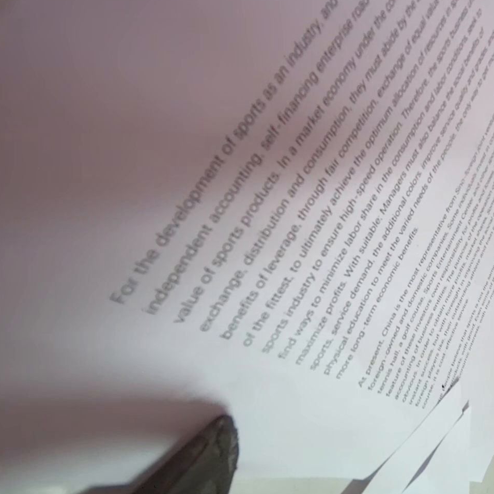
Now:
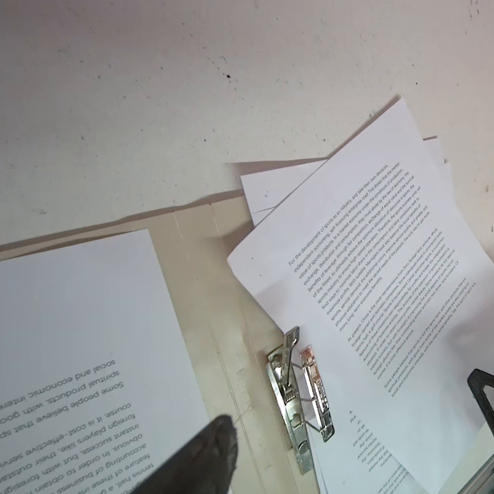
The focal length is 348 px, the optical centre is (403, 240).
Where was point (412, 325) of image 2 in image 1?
out of view
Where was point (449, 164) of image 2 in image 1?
[466, 398]
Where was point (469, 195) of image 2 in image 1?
[488, 410]
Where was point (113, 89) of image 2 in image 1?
out of view
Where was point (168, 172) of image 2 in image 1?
out of view
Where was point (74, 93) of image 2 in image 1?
out of view
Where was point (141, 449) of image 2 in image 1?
out of view
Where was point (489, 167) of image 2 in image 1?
out of view
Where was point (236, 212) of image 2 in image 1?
out of view
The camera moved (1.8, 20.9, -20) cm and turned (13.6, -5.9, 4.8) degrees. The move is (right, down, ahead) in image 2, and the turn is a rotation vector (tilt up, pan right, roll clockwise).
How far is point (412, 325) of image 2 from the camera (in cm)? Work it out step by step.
In image 1: out of view, so can't triangulate
Estimated depth ≈ 34.7 cm
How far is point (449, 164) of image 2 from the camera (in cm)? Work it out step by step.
In image 1: (466, 398)
Lens distortion: small, but non-square pixels can throw off triangulation
Estimated depth ≈ 37.8 cm
